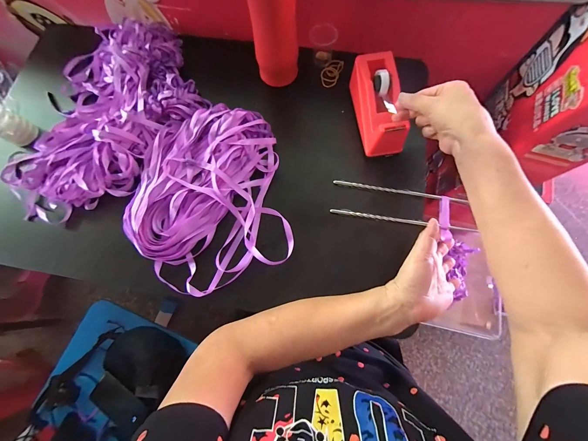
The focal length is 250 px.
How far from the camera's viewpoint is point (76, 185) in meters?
0.411

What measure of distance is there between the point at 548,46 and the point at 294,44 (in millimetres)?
424

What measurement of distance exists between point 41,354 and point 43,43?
1488 mm

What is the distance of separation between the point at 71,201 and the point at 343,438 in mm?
505

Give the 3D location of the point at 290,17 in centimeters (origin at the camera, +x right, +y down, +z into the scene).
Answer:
(-0.6, -30.4, 37.7)

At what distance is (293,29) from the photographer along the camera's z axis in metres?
0.397

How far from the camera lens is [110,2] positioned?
493 mm

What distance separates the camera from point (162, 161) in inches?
16.36

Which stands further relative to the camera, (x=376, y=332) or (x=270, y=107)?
(x=270, y=107)

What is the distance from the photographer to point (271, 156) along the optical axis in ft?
1.384

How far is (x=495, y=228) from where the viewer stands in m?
0.285

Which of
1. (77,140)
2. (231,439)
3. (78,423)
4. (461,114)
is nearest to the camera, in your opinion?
(231,439)

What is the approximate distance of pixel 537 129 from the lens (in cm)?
38.9

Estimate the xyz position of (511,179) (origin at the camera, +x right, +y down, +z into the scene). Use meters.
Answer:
(0.226, -0.043, 0.263)

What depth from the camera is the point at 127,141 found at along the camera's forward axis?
424mm

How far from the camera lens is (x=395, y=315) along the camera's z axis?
0.315 metres

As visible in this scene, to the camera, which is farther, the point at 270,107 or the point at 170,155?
the point at 270,107

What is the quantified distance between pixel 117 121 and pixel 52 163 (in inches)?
5.04

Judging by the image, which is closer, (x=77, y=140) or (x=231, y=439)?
(x=231, y=439)

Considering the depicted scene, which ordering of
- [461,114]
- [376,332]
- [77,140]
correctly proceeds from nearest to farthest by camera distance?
[461,114] → [376,332] → [77,140]

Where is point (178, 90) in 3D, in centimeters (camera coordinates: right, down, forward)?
(-20.3, -22.8, 44.4)

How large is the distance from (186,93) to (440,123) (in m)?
0.416

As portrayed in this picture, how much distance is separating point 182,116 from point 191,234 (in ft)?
0.693
